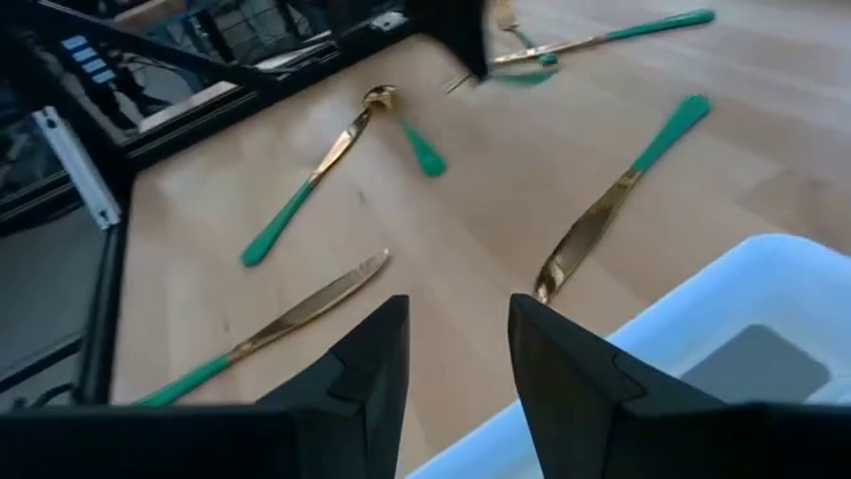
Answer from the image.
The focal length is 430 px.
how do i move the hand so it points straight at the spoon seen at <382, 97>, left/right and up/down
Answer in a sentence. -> Shift 6.0 centimetres left and 3.4 centimetres up.
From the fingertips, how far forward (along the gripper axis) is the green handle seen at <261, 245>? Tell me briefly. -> 25.3 centimetres or so.
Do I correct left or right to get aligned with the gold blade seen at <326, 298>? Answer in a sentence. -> Pretty sure it's left.
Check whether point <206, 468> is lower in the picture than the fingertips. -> Yes.
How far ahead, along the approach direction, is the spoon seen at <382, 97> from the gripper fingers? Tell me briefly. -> Approximately 41.6 centimetres.
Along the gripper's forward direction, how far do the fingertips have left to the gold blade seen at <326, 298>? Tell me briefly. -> Looks like 18.0 centimetres.
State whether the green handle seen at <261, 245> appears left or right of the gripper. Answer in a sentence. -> The answer is left.
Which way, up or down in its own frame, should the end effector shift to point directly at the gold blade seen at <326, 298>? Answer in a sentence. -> Move the gripper down.
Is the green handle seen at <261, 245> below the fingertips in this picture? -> No.
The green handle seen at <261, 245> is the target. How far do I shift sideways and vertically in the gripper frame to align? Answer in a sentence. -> Move 15.3 centimetres left and 8.0 centimetres down.
